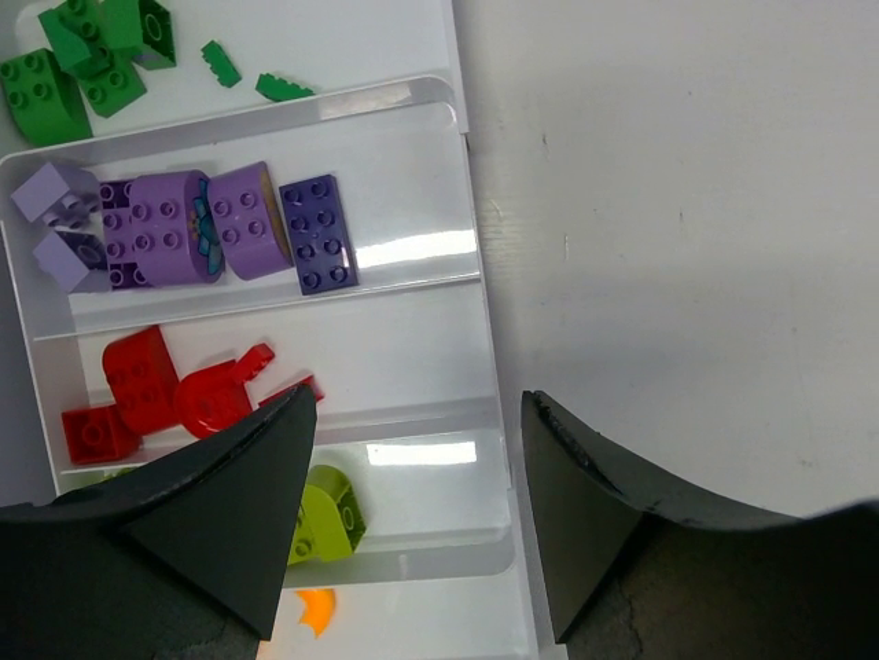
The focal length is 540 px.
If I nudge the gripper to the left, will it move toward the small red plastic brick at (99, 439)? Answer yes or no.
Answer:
Yes
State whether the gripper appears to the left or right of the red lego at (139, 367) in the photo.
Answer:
Right
